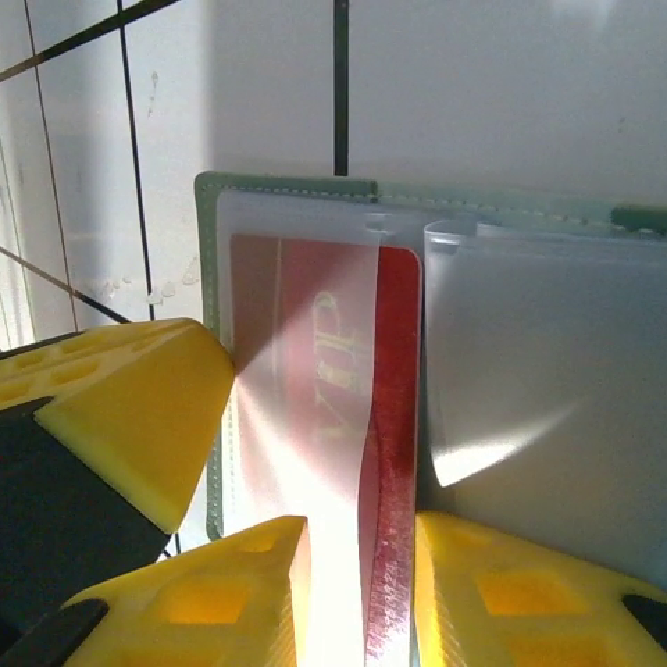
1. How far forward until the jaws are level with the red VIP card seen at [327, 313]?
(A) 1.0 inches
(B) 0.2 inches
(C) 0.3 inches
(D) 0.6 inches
(A) 1.0 inches
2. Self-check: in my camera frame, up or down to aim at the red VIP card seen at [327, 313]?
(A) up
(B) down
(A) up
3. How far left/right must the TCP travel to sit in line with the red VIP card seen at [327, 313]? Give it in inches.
left by 0.2 inches
